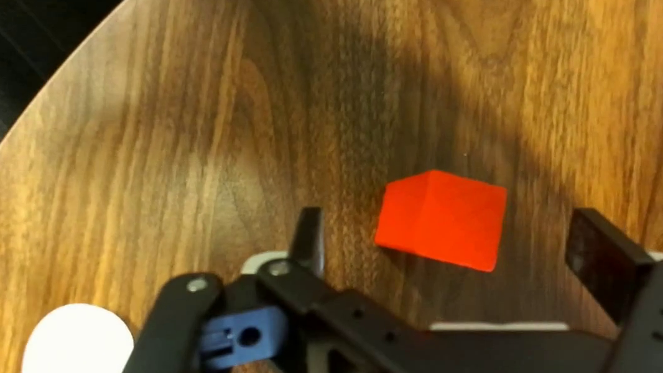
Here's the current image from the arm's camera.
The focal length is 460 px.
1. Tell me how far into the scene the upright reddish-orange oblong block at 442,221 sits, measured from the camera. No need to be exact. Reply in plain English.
The range from the camera to the upright reddish-orange oblong block at 442,221 is 15 cm.
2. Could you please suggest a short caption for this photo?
Gripper over a red block
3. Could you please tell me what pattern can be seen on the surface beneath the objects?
It has a streaky wood grain in lighter and darker browns.
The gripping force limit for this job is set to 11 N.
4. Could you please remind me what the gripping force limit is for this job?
11 N
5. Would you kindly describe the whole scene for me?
A bright red block sits on a brown wooden surface with a curved edge, between the dark fingers of a gripper. A white rounded object is partly visible at the lower left, and the area beyond the surface's edge is dark.
